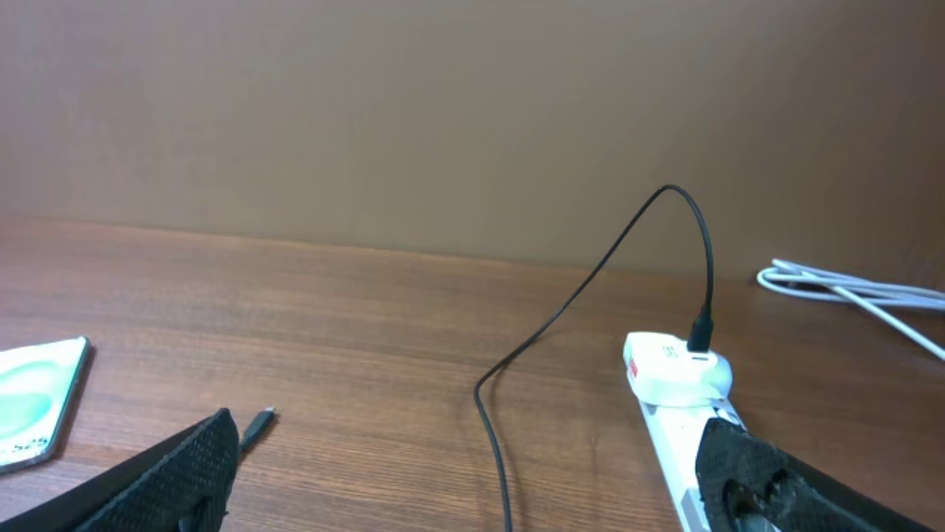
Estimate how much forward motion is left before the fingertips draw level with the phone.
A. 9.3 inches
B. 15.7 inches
A
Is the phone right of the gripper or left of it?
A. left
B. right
A
